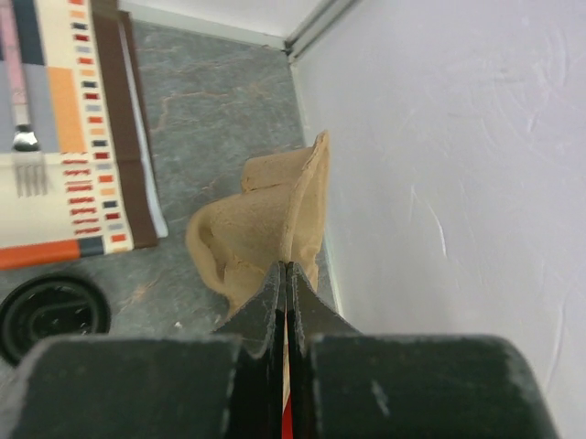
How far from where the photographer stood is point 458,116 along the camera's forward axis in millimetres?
408

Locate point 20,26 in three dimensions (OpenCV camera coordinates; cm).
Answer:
(-28.3, -20.2, 37.1)

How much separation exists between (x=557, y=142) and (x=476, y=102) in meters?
0.092

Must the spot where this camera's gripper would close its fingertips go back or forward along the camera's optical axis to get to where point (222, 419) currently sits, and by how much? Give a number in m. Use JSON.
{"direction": "back", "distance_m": 0.117}

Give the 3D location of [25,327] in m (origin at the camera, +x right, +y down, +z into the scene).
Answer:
(-0.223, 0.090, 0.296)

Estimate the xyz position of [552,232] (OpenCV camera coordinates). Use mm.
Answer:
(255, 12, 345)

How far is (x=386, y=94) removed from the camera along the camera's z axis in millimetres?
484

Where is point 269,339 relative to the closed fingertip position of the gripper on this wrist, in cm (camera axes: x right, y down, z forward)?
(-0.3, 0.4, -7.5)

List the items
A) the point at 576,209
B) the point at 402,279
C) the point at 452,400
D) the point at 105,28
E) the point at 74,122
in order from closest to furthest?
the point at 452,400
the point at 576,209
the point at 74,122
the point at 105,28
the point at 402,279

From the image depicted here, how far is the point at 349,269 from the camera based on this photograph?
1.870ft

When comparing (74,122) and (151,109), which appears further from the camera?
(151,109)

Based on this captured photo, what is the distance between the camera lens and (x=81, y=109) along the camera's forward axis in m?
0.389

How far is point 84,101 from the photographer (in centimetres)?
39.2

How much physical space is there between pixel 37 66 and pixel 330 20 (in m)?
0.391

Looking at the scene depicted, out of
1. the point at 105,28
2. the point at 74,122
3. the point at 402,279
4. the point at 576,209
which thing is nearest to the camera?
the point at 576,209

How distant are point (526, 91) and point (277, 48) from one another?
382mm

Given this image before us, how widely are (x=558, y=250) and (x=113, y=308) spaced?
0.450 m

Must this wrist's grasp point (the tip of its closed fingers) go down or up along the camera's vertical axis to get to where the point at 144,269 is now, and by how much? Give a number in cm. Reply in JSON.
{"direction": "down", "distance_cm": 3.4}

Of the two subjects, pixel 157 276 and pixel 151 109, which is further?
pixel 151 109

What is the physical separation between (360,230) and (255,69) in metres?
0.291

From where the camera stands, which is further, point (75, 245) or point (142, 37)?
point (142, 37)

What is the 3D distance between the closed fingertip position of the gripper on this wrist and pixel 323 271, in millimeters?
401

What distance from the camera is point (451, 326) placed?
0.442 meters

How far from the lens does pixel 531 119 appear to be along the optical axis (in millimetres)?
350

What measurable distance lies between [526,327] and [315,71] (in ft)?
1.540

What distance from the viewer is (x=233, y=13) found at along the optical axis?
516 mm

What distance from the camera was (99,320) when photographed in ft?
1.045
